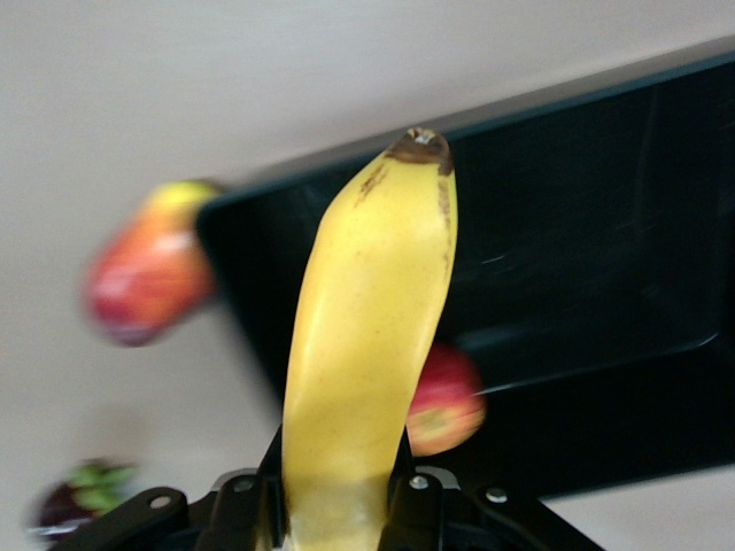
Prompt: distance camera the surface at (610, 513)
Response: The depth is 44.2 cm.

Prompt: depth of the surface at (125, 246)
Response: Depth: 25.6 cm.

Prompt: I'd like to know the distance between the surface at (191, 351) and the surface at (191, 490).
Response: About 16.4 cm apart.

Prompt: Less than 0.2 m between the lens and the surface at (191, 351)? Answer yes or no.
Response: no

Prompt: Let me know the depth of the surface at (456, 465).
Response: It's 32.5 cm away.

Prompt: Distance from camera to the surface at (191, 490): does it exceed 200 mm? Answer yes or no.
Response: yes

